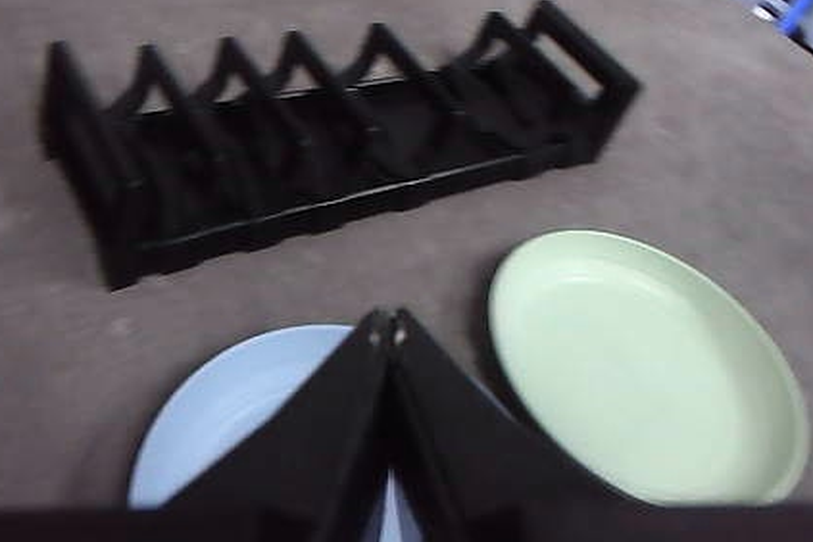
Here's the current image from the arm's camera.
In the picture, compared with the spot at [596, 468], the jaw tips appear higher.
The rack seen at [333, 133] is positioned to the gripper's left.
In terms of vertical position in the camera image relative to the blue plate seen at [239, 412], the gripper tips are further up.
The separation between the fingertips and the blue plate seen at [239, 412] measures 13 in.
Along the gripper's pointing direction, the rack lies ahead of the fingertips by 16 in.
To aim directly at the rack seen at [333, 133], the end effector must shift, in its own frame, down.
